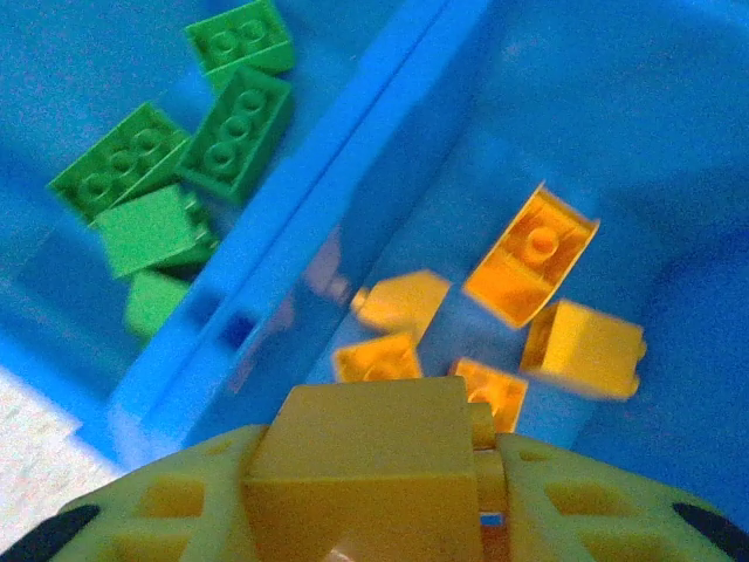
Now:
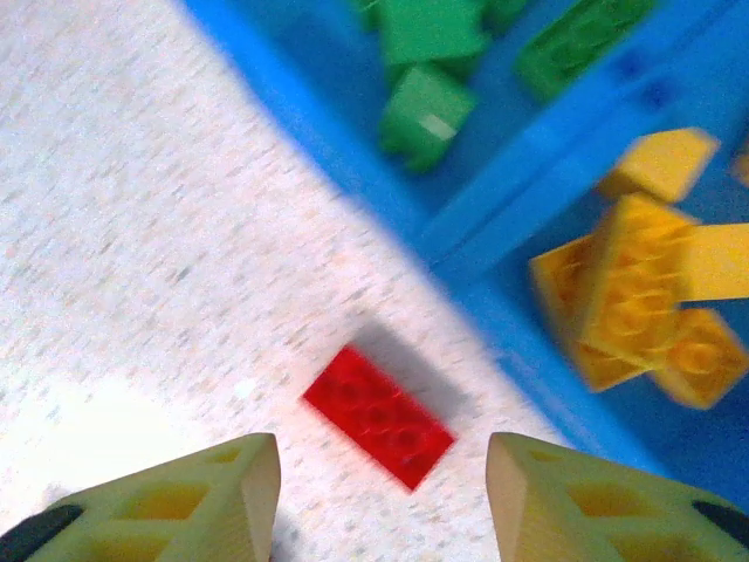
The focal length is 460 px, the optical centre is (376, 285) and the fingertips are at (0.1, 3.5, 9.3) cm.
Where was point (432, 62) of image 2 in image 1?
[154, 266]
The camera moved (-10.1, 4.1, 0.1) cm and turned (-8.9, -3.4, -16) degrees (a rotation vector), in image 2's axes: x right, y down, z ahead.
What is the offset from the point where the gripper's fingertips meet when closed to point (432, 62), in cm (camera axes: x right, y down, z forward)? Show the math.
Same point in image 1: (154, 266)
Lens distortion: small
Corrected for the turn = (154, 266) rotated by (8.9, 3.4, 16) degrees = (204, 138)
Disparity in x = 204 - 432 = -228 px
Pixels from centre = 204 - 376 = -172 px
Depth = (focal length × move right - pixels from centre × move ahead) / disparity = (460 × (-10.1) - (-172) × 0.1) / (-228) = (-4646 - (-17.2)) / (-228) = -4628.8 / (-228) = 20.3 cm
Right of the camera = (x - centre x) × depth / focal length = (432 - 376) × 20.3 / 460 = 2.5 cm
Down from the camera = (y - centre y) × depth / focal length = (62 - 285) × 20.3 / 460 = -9.8 cm
From the fingertips = (right, down, depth) - fingertips = (2.5, -9.8, 20.3) - (0.1, 3.5, 9.3) = (2.4, -13.3, 11.0) cm
Would closing now pinch that exact spot? no
